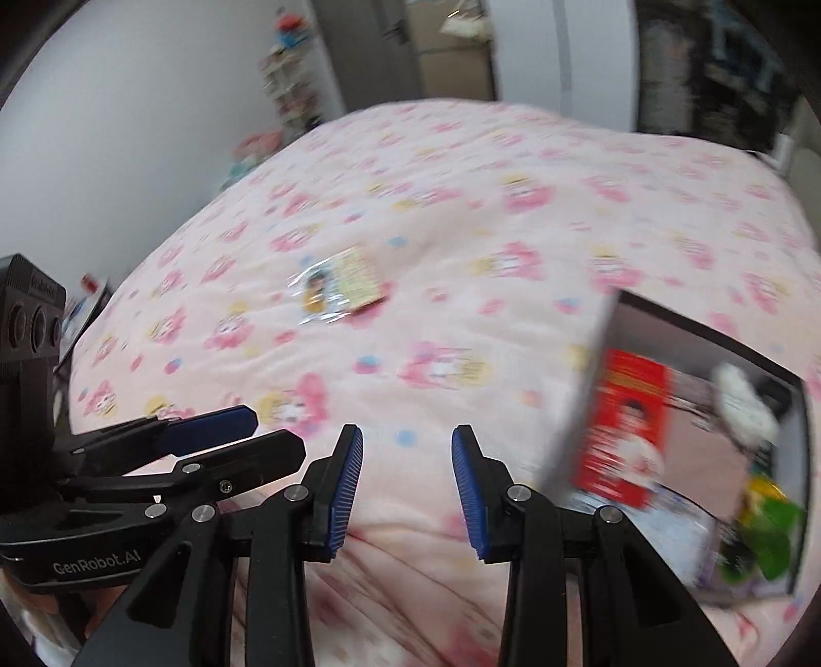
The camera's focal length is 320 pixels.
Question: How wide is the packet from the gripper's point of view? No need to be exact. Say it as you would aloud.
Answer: One hundred fourteen millimetres.

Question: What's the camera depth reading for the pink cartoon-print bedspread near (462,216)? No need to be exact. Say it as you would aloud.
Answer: Four hundred fifty-four millimetres.

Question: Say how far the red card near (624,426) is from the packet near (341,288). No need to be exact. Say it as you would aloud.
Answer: Three hundred eighty-one millimetres.

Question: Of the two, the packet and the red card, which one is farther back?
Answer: The packet.

